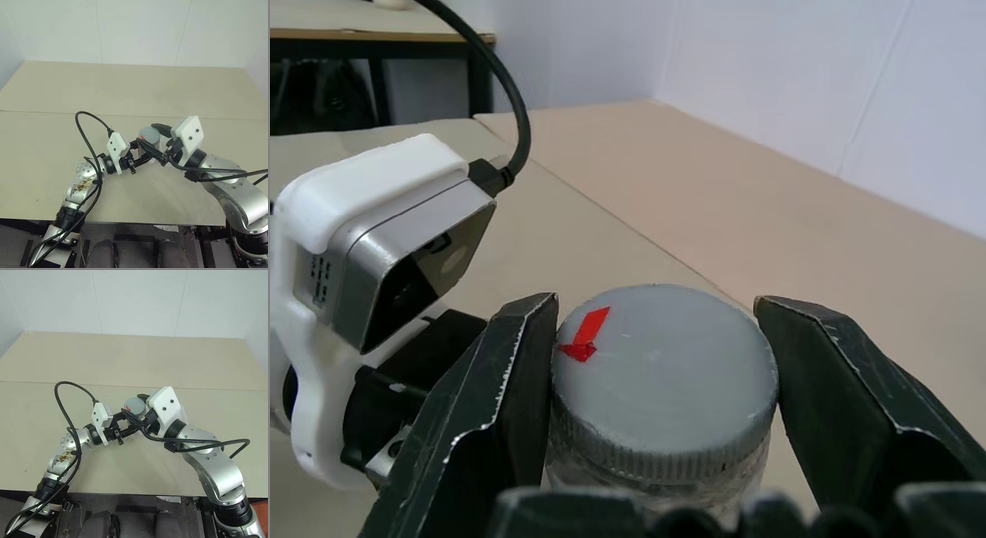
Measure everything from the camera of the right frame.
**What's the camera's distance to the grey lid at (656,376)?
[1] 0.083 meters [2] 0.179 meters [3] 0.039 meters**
1

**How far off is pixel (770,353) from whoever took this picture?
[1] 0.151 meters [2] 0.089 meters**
2

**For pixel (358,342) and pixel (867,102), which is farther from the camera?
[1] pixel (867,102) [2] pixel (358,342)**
1

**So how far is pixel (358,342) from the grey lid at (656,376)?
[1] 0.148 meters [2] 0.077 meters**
2

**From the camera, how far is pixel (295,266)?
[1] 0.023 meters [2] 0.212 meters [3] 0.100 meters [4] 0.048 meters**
3

